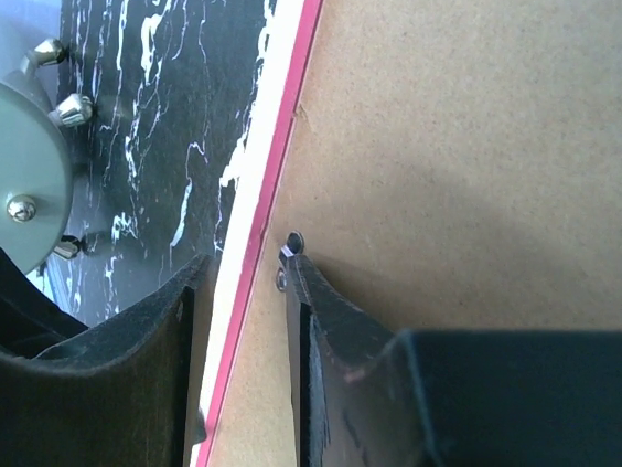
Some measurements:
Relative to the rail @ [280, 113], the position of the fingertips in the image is lower.
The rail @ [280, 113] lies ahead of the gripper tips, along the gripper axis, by 4cm.
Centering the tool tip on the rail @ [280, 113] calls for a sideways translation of 1cm right.
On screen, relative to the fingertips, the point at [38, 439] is lower.
